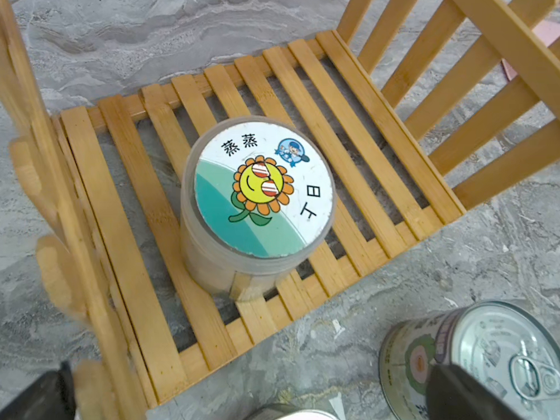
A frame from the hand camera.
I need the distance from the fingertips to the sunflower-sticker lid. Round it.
About 11 centimetres from the sunflower-sticker lid.
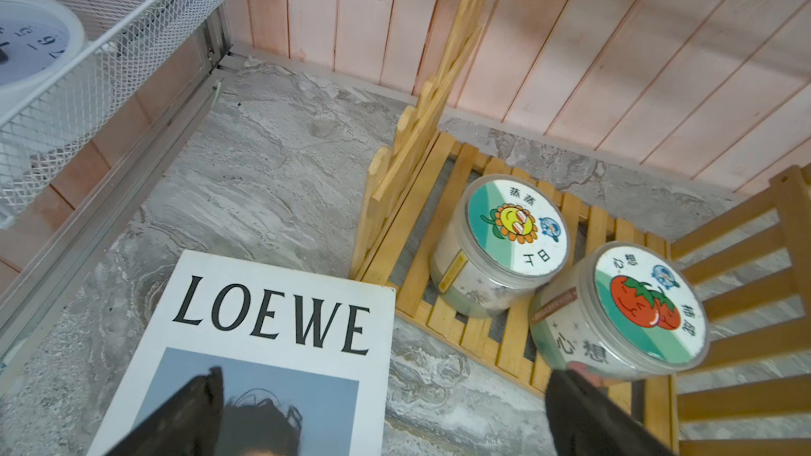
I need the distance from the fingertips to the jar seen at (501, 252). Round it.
About 16 centimetres from the jar seen at (501, 252).
